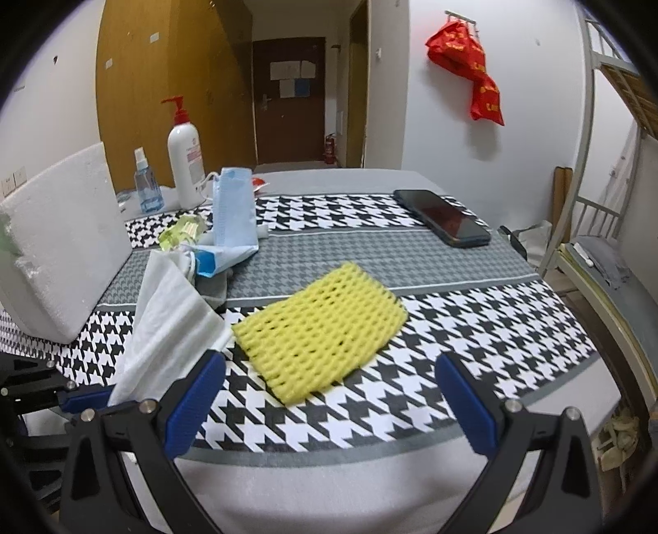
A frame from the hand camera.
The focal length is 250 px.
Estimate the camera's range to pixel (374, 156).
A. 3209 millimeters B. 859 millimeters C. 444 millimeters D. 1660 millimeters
D
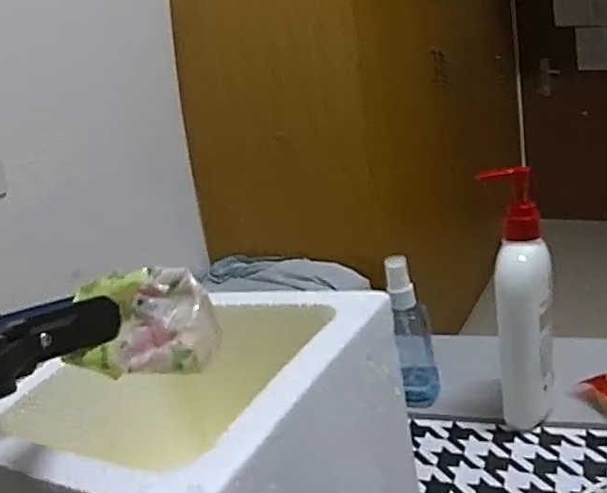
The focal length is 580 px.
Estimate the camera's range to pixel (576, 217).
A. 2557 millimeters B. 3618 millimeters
B
